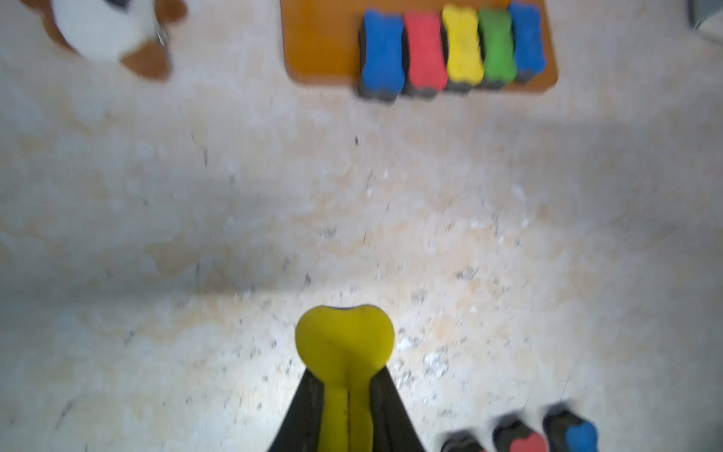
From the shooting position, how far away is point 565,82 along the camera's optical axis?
303 millimetres

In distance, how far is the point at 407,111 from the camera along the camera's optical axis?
0.253m

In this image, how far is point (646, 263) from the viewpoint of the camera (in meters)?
0.295

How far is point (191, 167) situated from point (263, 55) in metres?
0.115

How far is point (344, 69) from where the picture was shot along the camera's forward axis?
0.766 feet

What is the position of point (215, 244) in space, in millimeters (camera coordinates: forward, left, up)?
(202, 108, -13)

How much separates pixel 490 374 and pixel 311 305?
18.1 cm

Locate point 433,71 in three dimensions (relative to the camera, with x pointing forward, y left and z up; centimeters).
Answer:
(22.7, -7.6, 13.2)

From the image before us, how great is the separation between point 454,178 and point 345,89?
13.6 centimetres

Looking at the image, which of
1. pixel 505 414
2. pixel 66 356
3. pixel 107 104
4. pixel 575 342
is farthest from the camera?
pixel 575 342

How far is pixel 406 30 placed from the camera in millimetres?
228

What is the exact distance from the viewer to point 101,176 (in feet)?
0.629

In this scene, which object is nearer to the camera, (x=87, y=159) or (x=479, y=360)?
(x=87, y=159)

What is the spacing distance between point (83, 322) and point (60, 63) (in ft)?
0.614

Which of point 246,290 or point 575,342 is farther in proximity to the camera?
point 575,342

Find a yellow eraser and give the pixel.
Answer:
(343, 343)

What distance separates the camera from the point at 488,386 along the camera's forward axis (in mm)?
235

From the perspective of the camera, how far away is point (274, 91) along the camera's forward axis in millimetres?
227
